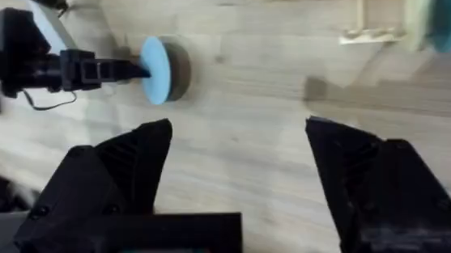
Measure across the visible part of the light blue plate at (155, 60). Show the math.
Real span ≈ 11.7 cm
Opposite edges: (153, 37), (158, 104)
Span in the image = √((158 − 153)² + (104 − 37)²) = 67 px
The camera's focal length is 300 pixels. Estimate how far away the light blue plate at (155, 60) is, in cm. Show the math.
Depth = focal length × real span / span in the image = 300 × 11.7 / 67 = 52.4 cm
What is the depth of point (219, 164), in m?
0.50
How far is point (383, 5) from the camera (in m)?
0.35
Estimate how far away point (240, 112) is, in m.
0.46
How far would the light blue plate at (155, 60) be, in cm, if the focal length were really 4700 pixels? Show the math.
Depth = focal length × real span / span in the image = 4700 × 11.7 / 67 = 820.7 cm
